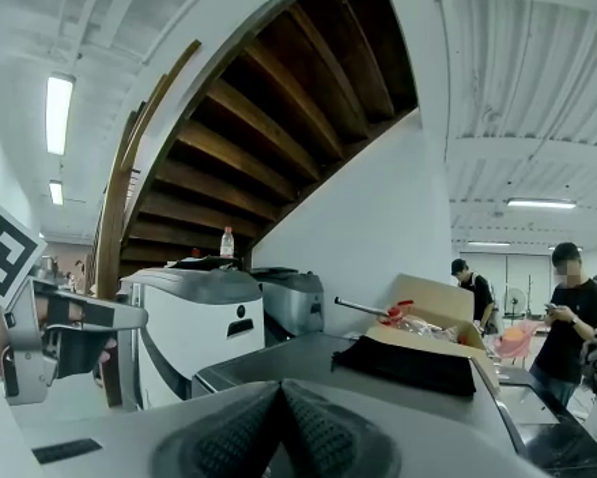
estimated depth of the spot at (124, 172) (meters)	1.27
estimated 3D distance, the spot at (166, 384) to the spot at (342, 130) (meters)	1.90
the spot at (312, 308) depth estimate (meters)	1.30
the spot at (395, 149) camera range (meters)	1.60
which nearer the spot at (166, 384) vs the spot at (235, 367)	spot at (235, 367)
